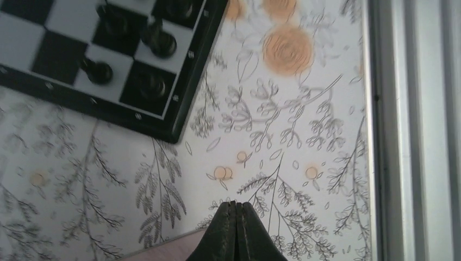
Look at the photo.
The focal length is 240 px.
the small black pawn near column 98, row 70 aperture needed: 0.014 meters
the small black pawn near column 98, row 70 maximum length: 0.022 meters
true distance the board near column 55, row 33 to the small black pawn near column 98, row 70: 0.041 meters
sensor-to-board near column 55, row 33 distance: 0.158 meters
